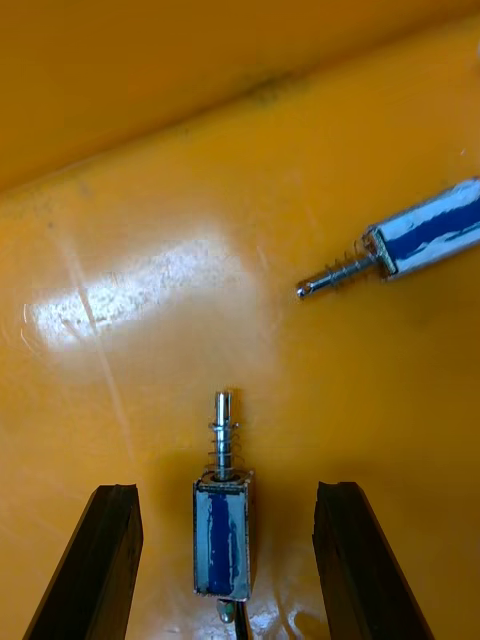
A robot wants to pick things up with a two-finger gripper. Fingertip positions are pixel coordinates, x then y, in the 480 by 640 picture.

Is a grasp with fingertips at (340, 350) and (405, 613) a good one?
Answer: No

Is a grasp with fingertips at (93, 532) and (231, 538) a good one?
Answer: No

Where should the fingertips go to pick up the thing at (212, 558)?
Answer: [[165, 479], [291, 485]]

